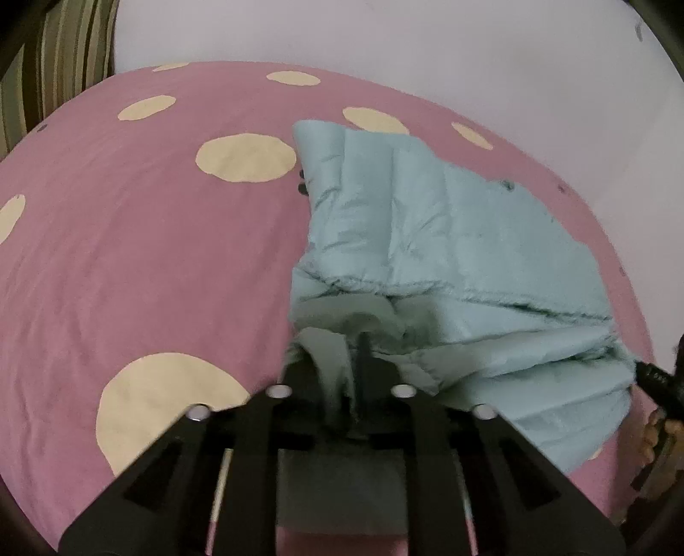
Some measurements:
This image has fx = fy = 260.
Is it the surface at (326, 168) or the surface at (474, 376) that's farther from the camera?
The surface at (326, 168)

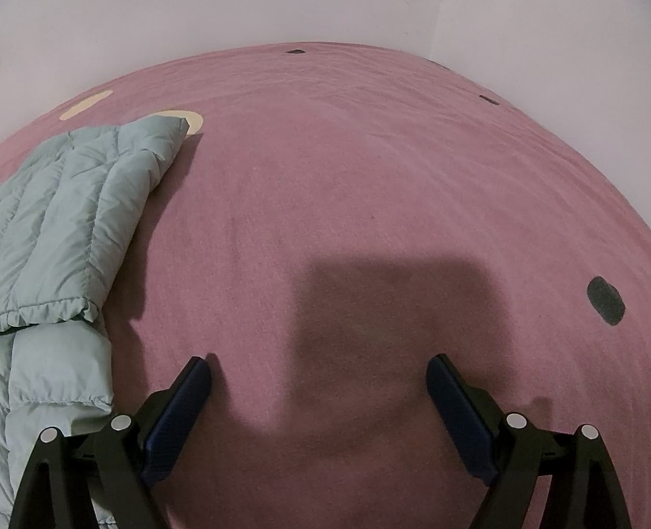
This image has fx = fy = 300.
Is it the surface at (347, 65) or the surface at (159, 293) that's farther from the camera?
The surface at (347, 65)

